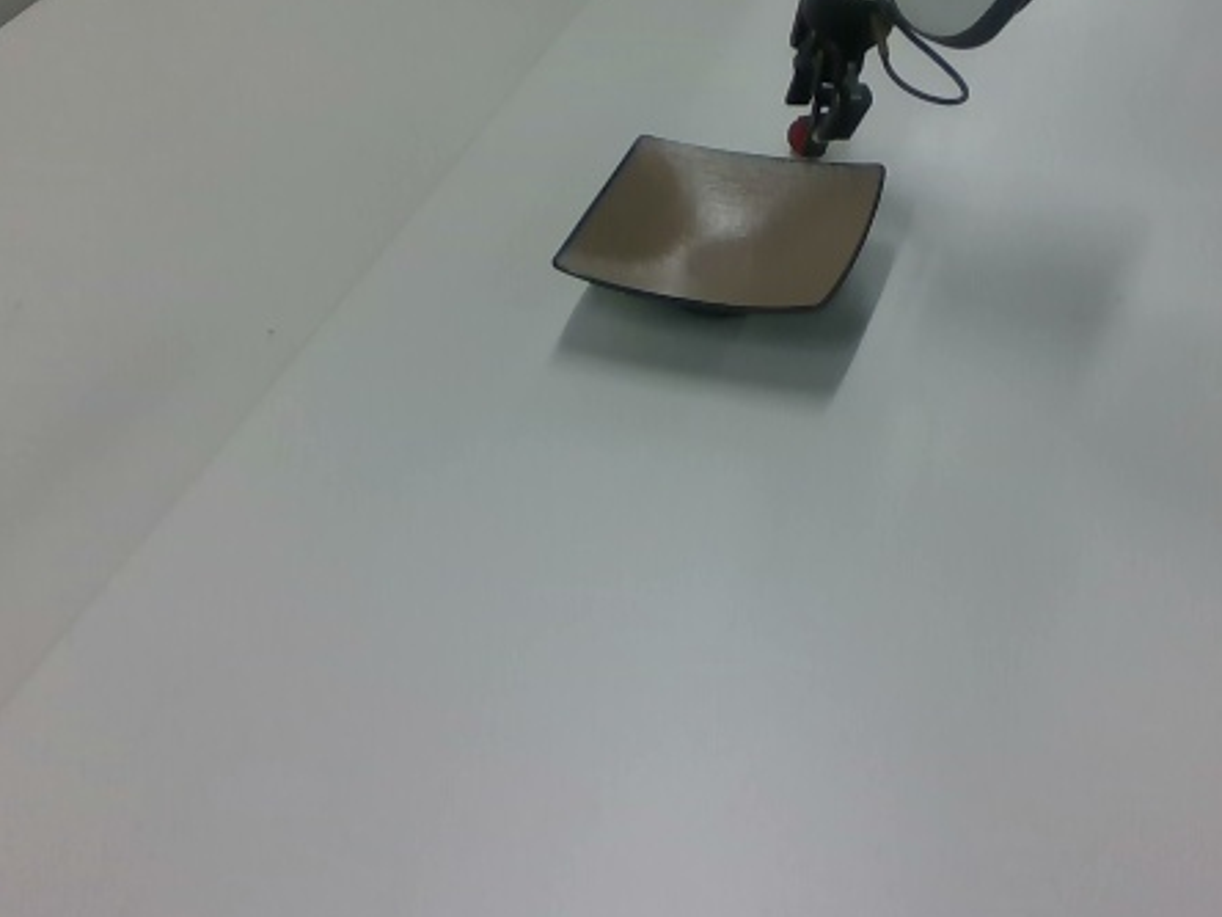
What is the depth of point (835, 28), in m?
1.31
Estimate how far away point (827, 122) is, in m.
1.36
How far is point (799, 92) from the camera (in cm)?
145.2
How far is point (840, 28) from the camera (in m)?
1.31
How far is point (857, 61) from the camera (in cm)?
133.7
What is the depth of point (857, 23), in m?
1.30
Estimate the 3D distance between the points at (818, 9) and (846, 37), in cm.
3.0
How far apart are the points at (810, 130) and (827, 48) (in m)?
0.08
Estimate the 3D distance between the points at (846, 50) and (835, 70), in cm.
2.2
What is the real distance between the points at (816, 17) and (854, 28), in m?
0.03
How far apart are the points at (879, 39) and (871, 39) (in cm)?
0.9
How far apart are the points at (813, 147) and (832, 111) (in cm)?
6.4
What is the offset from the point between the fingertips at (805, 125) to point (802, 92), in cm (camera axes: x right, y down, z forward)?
-0.1, -3.0, 0.9
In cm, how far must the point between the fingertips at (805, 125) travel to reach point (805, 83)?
3.6
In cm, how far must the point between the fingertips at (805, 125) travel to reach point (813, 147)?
4.4
